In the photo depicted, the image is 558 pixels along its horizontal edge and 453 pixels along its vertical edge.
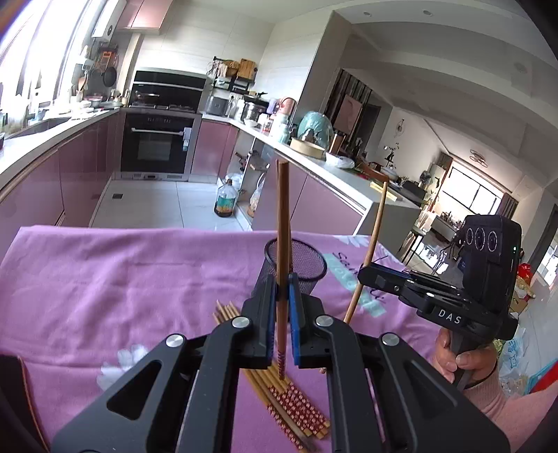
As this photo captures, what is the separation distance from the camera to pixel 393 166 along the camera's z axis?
444.6 centimetres

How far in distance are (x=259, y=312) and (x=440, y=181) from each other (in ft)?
23.271

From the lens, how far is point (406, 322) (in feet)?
1.143

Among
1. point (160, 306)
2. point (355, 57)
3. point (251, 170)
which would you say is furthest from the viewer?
point (355, 57)

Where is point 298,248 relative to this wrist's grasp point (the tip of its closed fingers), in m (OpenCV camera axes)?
(0.026, 0.000, 0.185)

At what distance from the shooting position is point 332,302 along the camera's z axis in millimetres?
357

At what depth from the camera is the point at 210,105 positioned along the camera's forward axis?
1.945 metres

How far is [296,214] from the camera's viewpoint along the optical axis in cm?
117.3

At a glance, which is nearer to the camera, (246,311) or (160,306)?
(246,311)

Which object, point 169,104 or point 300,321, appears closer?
point 300,321

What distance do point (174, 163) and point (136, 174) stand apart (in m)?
0.449

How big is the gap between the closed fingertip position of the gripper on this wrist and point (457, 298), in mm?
184

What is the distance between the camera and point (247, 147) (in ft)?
5.961

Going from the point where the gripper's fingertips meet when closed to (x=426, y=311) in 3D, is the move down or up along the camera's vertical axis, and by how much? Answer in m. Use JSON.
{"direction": "down", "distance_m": 0.029}

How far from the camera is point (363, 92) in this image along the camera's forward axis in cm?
325.7

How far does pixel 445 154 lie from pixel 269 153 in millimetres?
6455

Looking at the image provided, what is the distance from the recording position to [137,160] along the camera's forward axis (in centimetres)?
179.2

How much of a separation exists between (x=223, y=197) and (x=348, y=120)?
291.1 centimetres

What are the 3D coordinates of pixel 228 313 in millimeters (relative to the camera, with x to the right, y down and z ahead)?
(-71, 122, 272)

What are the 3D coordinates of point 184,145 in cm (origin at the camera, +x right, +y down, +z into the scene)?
(-100.5, -83.5, 197.2)

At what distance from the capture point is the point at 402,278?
16.5cm

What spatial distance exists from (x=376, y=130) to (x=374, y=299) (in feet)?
14.910

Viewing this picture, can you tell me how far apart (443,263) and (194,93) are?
4824 millimetres

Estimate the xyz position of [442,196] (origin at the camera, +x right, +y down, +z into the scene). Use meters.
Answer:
(4.728, -0.854, 4.950)

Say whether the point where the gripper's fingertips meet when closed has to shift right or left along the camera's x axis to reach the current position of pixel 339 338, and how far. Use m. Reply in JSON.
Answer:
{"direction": "right", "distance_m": 0.021}

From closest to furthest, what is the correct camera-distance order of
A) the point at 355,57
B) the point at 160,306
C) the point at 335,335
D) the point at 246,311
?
the point at 335,335, the point at 246,311, the point at 160,306, the point at 355,57
